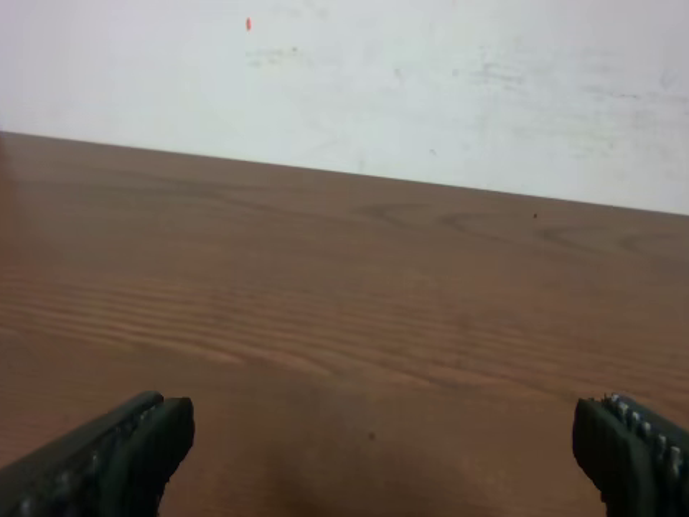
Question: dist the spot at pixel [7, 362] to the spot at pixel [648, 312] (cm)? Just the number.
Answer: 49.5

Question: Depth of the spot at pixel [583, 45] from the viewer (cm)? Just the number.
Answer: 48.4

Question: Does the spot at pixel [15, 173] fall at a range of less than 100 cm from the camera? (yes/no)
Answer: yes

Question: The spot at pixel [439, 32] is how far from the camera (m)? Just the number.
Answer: 0.499

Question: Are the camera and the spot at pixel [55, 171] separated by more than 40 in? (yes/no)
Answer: no

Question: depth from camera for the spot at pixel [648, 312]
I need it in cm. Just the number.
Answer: 39.0

